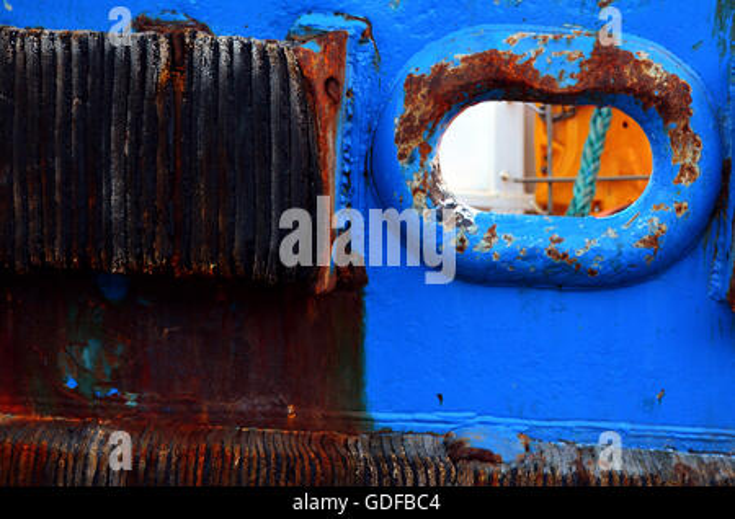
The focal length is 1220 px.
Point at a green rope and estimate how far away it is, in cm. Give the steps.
Position in the image: (590, 162)
Opposite edges: (577, 214), (605, 106)
Size in the image = sqrt((605 - 577)^2 + (214 - 106)^2) = 112 px
Actual size ≈ 18.0 cm
Distance from the camera = focal length * actual size / size in the image = 1220 * 18.0 / 112 = 196.1 cm
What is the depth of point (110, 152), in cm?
124.5
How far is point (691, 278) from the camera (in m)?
1.349
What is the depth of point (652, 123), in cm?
135.3
